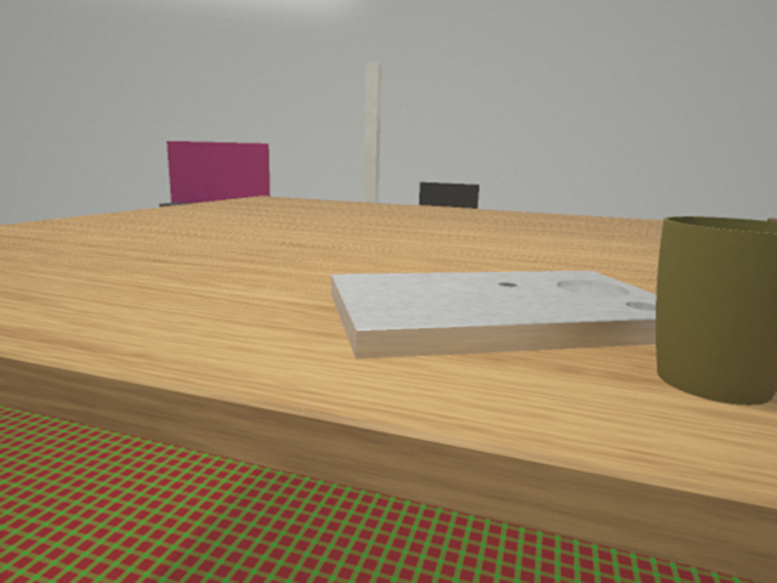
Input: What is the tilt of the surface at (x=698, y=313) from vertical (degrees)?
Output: 6
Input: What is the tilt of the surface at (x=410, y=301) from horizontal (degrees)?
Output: 0
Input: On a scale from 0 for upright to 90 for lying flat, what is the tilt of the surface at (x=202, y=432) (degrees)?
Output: 0
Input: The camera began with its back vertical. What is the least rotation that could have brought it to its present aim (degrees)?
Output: 15
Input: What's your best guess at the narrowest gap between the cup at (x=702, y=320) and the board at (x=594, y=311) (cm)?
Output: 2.3
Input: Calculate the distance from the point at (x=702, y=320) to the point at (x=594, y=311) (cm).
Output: 8.1
